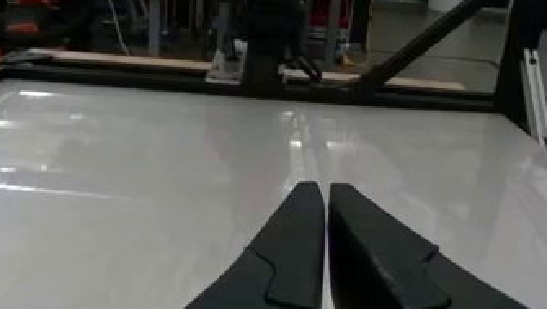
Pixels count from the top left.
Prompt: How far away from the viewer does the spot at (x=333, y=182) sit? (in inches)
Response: 22.0

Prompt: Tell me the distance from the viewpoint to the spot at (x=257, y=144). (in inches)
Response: 25.0

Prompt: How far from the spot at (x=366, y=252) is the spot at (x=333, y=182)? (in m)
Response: 0.486

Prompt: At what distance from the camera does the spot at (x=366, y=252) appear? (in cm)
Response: 7.7

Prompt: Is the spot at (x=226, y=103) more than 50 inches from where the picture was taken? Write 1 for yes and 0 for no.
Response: 0

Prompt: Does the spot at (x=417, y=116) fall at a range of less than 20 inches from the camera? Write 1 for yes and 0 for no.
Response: 0

